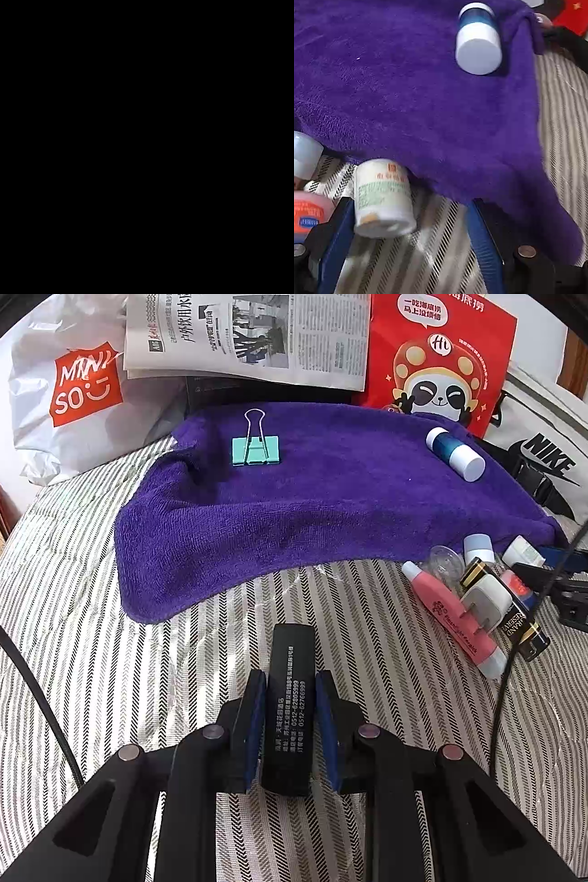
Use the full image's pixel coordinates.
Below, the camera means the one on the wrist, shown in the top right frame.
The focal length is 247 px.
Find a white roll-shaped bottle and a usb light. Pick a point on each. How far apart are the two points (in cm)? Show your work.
White roll-shaped bottle: at (382, 197), depth ≈ 10.4 cm
Usb light: at (298, 154), depth ≈ 12.2 cm
Difference in the image plane ≈ 5.1 cm
Depth difference = 12.2 − 10.4 = 1.8 cm
Total distance = √(difference in the image plane² + depth difference²) = √(5.1² + 1.8²) = 5.4 cm
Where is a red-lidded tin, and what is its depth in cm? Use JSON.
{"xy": [298, 216], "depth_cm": 10.5}
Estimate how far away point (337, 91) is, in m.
0.172
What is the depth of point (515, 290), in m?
0.060
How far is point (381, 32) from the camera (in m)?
0.219
